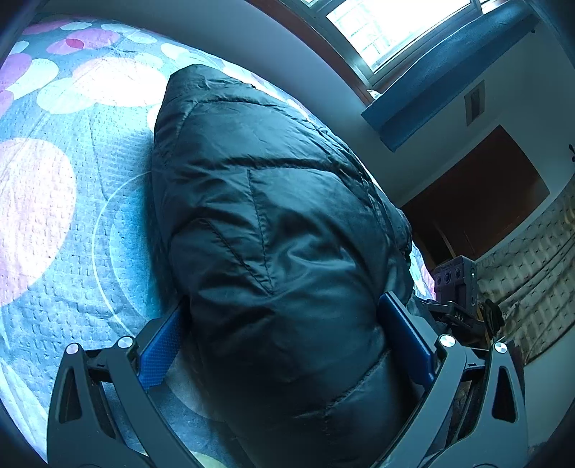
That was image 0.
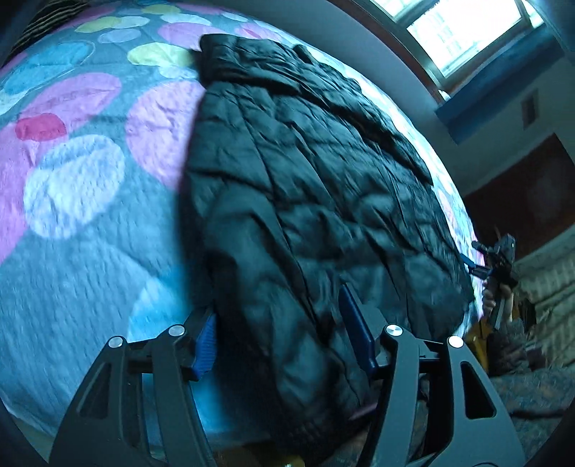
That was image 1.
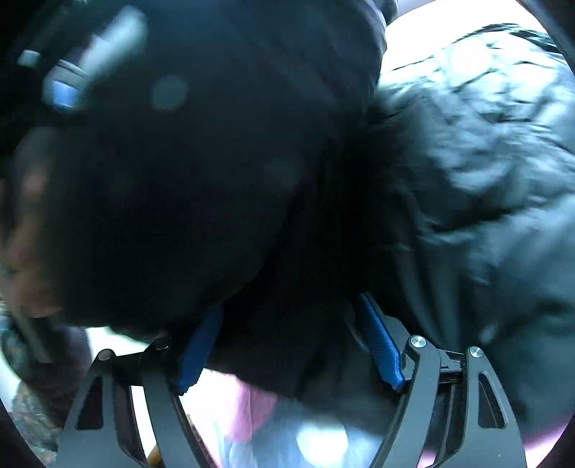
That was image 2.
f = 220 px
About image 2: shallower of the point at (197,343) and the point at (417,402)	the point at (417,402)
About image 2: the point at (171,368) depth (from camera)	6.2 cm
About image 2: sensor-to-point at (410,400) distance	4.6 cm
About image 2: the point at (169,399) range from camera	4.8 cm
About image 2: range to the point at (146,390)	4.9 cm
